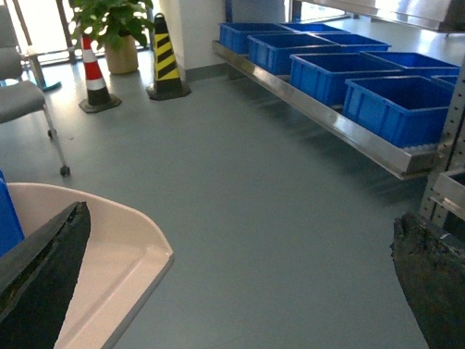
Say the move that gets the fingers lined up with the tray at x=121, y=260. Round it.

7 cm to the left, 15 cm down

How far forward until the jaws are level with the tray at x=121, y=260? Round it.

11 cm

